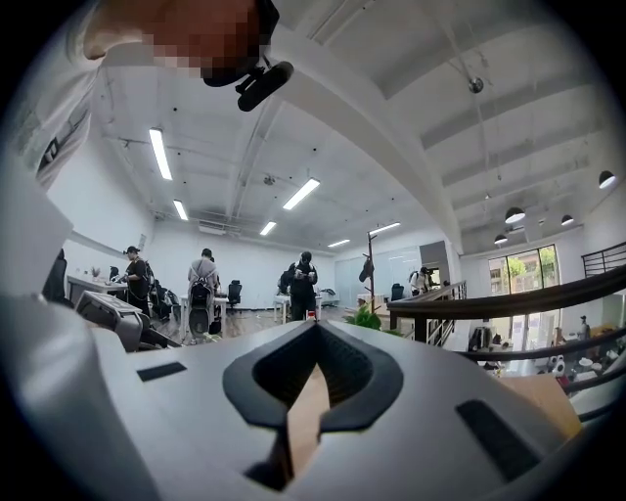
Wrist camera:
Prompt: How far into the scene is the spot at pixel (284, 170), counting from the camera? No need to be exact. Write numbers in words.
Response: three hundred seven centimetres

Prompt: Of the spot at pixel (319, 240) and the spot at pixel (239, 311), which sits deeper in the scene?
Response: the spot at pixel (319, 240)

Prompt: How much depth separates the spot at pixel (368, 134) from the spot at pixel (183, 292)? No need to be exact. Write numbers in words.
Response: three hundred fourteen centimetres

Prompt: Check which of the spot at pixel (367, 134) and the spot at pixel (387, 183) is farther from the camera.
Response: the spot at pixel (387, 183)

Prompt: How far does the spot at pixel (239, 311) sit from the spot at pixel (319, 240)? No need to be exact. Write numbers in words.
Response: four hundred fifty-seven centimetres

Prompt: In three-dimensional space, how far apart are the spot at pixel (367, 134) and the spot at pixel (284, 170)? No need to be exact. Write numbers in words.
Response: two hundred sixty-four centimetres

